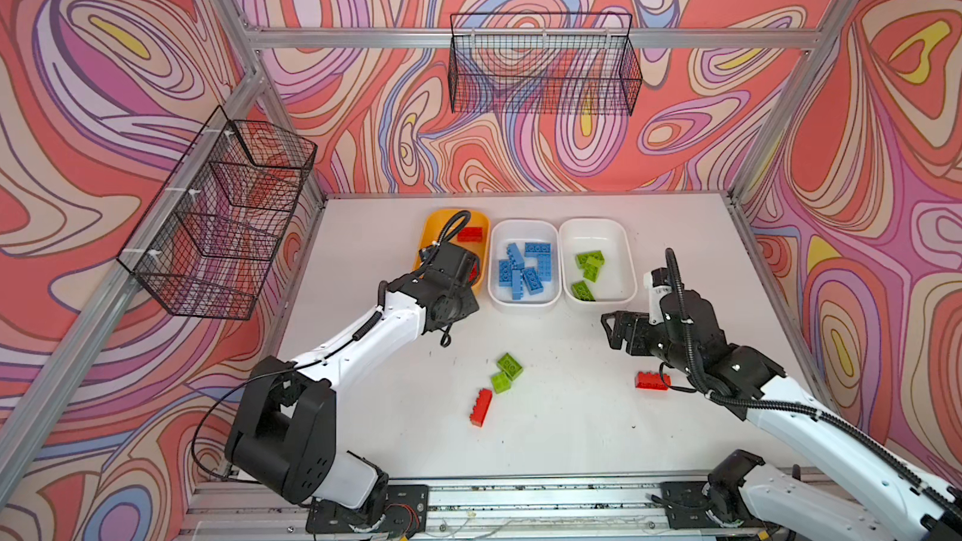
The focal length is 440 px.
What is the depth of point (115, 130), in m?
0.629
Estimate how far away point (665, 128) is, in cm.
114.6
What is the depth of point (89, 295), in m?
0.587
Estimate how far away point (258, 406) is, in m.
0.438
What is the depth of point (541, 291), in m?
1.027
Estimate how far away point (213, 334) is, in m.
0.838
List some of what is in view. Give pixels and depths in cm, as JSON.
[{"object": "blue lego left cluster", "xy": [505, 268], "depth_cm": 105.0}, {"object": "blue lego upper pair", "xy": [515, 256], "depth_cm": 107.8}, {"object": "extra blue lego in bin", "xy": [545, 262], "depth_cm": 107.8}, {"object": "red lego", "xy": [481, 405], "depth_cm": 83.8}, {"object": "blue lego mid right", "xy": [530, 249], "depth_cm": 108.8}]
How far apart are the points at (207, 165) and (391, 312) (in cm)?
47.1
